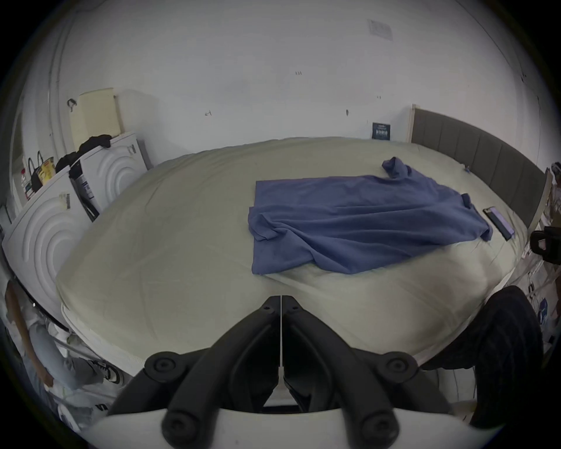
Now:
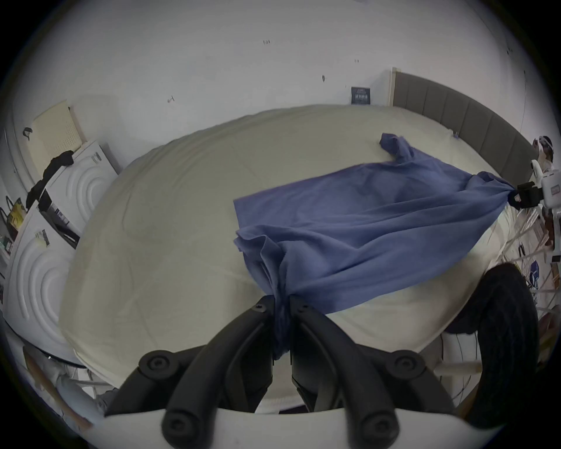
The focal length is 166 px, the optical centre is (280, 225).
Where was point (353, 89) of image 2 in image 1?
[374, 124]
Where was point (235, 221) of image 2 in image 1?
[246, 215]
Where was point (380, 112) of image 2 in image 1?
[396, 145]
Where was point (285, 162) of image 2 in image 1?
[300, 178]
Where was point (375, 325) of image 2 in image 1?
[360, 319]
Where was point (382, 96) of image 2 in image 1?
[402, 133]
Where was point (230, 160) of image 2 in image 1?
[252, 171]
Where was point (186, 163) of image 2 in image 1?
[213, 169]
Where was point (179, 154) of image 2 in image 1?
[208, 162]
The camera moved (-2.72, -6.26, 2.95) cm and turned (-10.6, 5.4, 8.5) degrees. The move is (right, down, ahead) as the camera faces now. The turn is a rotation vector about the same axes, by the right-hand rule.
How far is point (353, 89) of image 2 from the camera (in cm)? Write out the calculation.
Match in image 1: (374, 124)
Lens distortion: too large to triangulate
Estimated depth ≈ 84.8 cm
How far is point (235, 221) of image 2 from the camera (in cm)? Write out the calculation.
Match in image 1: (246, 215)
Lens distortion: small
Corrected for the turn = (246, 215) rotated by (10.6, -5.4, -8.5) degrees = (225, 190)
Disparity in y = 190 - 221 = -31 px
Pixels from centre = 190 - 225 = -35 px
Depth = (focal length * move down - pixels from centre * move ahead) / disparity = (166 * (-6.26) - (-35) * 2.95) / (-31) = (-1039.16 - (-103.25)) / (-31) = -935.91 / (-31) = 30.2 cm
